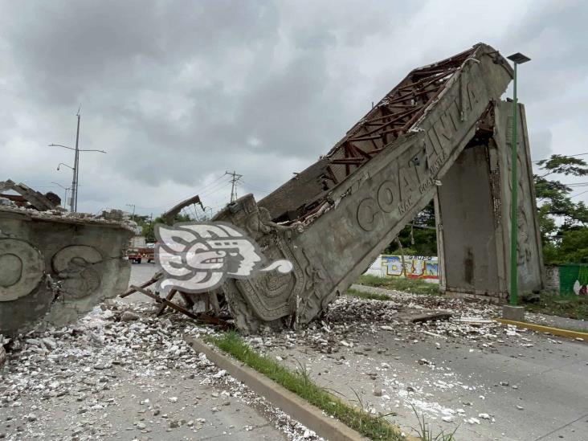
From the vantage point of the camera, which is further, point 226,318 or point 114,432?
point 226,318

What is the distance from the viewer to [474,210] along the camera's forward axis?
11617 mm

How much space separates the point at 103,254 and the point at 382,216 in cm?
531

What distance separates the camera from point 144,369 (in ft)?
15.9

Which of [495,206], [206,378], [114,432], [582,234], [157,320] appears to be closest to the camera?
[114,432]

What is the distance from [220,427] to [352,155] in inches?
316

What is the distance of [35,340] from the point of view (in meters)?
5.04

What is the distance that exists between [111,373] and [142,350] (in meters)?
1.00

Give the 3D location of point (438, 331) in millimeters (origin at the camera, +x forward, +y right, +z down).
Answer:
(7266, 2728, 2085)

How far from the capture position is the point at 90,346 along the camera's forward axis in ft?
17.9

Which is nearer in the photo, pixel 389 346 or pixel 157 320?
pixel 389 346

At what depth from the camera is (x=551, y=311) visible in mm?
9906

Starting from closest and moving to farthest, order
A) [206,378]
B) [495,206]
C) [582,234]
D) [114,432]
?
1. [114,432]
2. [206,378]
3. [495,206]
4. [582,234]

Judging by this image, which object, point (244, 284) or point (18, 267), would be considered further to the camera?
point (244, 284)

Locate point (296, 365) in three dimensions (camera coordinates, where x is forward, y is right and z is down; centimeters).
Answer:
(504, 4, 189)

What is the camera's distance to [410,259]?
22984 mm

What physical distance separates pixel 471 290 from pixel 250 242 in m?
8.20

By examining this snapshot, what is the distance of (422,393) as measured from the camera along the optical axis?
163 inches

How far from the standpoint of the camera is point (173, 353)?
5.54 meters

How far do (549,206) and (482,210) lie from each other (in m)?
16.9

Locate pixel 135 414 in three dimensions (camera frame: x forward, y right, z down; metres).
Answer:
(3.61, -1.48, 1.81)

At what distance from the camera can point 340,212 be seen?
7473 mm

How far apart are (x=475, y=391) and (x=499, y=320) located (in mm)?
4859
